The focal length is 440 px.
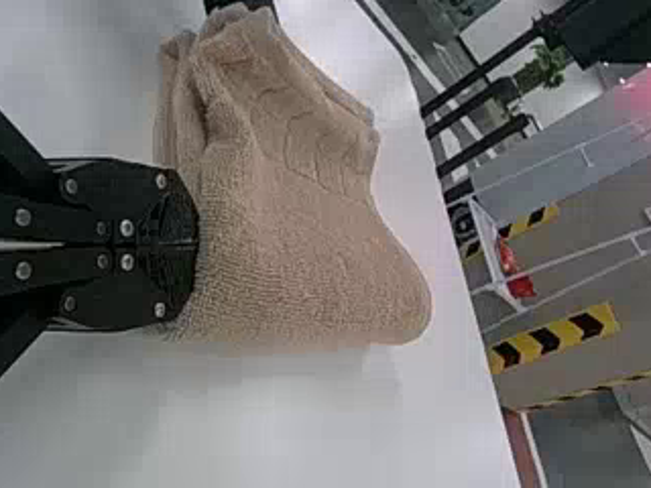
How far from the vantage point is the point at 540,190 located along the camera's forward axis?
7.487 ft

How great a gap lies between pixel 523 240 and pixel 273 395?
226.5 cm

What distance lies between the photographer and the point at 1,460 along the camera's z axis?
0.467 feet

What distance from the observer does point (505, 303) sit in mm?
2108

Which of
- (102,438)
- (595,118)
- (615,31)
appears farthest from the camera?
(595,118)

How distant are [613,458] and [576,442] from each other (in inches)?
37.63

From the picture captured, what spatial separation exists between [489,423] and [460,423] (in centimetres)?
5.3

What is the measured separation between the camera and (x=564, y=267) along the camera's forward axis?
2.004 meters

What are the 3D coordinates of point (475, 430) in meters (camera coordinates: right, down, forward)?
(0.126, 0.157, 0.364)

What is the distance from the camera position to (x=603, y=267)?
1.880 meters

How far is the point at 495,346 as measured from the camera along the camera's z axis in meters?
2.067

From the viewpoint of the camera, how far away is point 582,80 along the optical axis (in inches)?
344.01

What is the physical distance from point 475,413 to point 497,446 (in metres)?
0.036

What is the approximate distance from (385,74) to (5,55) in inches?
22.15

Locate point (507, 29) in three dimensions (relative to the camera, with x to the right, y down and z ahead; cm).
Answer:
(401.4, -472.9, 941.8)

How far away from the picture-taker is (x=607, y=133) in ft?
6.601

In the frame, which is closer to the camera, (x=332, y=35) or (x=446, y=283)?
(x=446, y=283)

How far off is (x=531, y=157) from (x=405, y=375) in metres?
2.462

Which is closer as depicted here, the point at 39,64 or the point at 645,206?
the point at 39,64

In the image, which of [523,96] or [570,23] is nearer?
[570,23]

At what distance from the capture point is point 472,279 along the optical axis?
2.334 metres

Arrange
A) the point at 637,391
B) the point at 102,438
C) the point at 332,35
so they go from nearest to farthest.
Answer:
the point at 102,438
the point at 332,35
the point at 637,391

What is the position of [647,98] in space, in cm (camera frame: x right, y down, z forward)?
(163.4, -73.7, 211.8)
